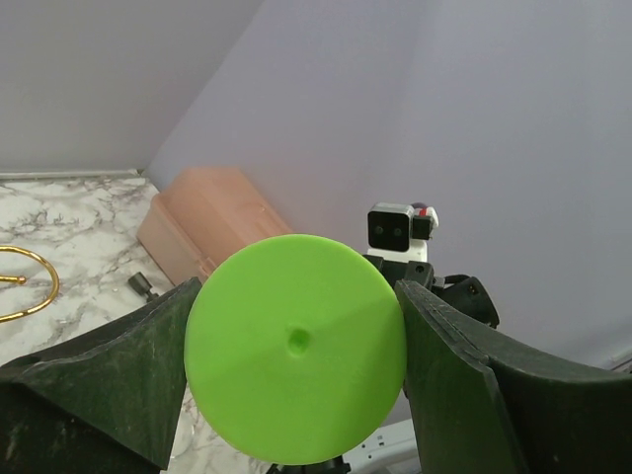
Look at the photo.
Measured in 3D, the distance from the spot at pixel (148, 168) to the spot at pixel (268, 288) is 1.04 m.
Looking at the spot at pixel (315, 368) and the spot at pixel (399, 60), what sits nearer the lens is the spot at pixel (315, 368).
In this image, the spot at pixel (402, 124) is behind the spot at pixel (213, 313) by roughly 0.68 m.
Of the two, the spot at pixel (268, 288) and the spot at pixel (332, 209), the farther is the spot at pixel (332, 209).
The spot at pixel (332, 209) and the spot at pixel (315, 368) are 0.78 m apart.
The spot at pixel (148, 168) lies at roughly 1.04 m from the camera.
